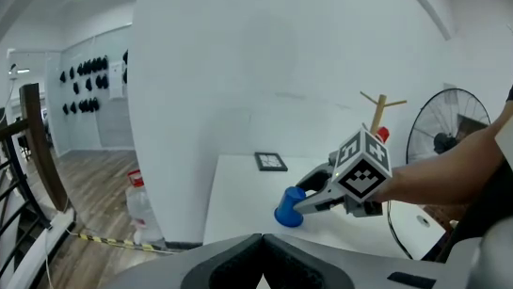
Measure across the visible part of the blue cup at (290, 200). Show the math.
True size ≈ 9.2 cm
Endpoints: (287, 226), (292, 186)
Size in the image = √((292 - 287)² + (226 - 186)²) = 40 px
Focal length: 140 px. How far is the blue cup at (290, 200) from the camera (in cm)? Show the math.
Distance = focal length · true size / size in the image = 140 · 9.2 / 40 = 32.2 cm
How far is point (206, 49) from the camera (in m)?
0.434
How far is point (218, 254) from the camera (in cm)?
7.2
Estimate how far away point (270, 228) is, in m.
0.306
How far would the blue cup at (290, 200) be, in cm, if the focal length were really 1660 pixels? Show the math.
Distance = focal length · true size / size in the image = 1660 · 9.2 / 40 = 381.8 cm
